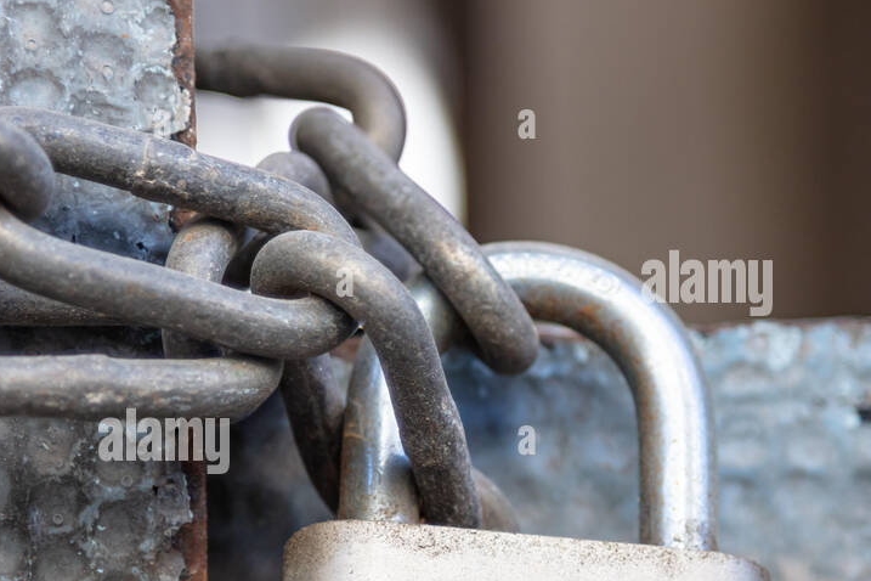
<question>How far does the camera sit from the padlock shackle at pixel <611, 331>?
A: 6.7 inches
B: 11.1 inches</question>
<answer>B</answer>
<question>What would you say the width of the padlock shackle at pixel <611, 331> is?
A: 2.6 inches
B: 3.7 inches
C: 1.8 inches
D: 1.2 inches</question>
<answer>C</answer>
